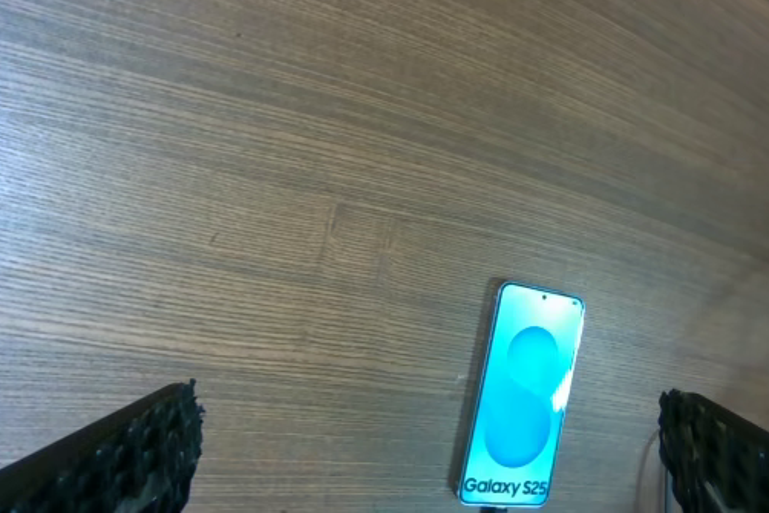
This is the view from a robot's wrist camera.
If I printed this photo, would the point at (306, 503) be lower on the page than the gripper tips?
yes
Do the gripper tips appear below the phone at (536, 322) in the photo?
yes
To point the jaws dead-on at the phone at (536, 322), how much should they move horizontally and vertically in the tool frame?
6.6cm right / 12.8cm down
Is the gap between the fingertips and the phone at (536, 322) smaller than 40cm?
yes
